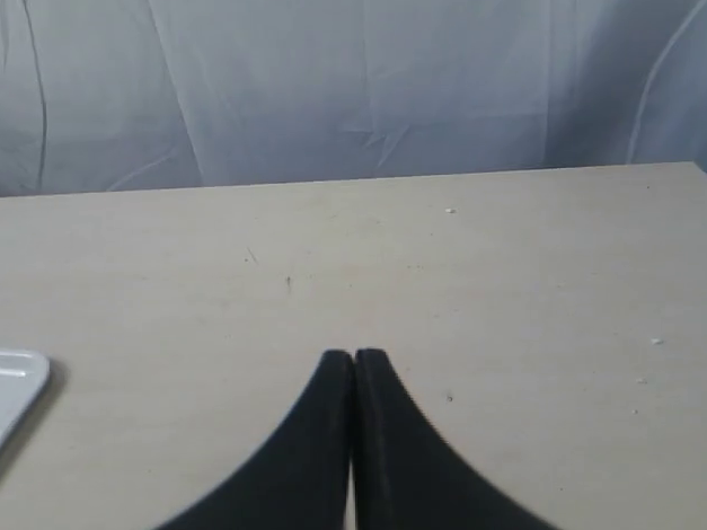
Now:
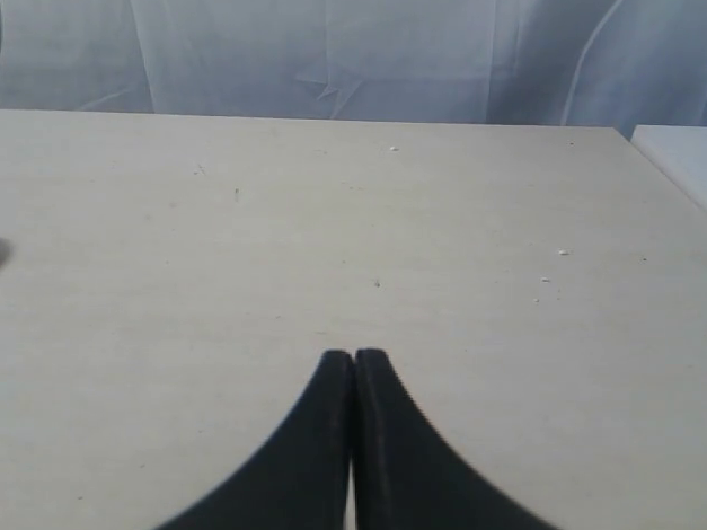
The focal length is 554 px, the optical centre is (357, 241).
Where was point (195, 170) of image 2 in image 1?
[244, 254]
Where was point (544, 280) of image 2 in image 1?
[636, 381]
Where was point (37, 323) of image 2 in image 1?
[94, 466]
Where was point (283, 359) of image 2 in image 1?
hidden
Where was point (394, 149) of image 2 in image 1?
[449, 210]
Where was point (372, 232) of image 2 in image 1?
[436, 324]
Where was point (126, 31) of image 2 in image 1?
[167, 98]
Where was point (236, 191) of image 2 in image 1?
[287, 278]
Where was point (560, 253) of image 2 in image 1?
[651, 341]
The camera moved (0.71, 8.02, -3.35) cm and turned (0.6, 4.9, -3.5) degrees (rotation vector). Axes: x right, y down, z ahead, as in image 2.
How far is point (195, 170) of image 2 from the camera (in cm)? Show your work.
Same point in image 1: (244, 254)
Lens distortion: small
Without the rotation = (244, 254) rotated by (-0.6, -4.9, 3.5) degrees = (193, 252)
Parallax in y = 252 - 170 = 82 px
Pixels from centre = 252 - 241 = 11 px
Depth = (focal length · move down - pixels from centre · move ahead) / parallax = (554 · 8.02 - 11 · (-3.35)) / 82 = (4443.08 - (-36.85)) / 82 = 4479.93 / 82 = 54.6 cm
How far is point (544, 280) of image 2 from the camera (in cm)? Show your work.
Same point in image 1: (636, 381)
Lens distortion: small
Without the rotation = (636, 381) rotated by (-0.6, -4.9, 3.5) degrees = (571, 397)
Parallax in y = 397 - 280 = 117 px
Pixels from centre = 397 - 241 = 156 px
Depth = (focal length · move down - pixels from centre · move ahead) / parallax = (554 · 8.02 - 156 · (-3.35)) / 117 = (4443.08 - (-522.6)) / 117 = 4965.68 / 117 = 42.4 cm
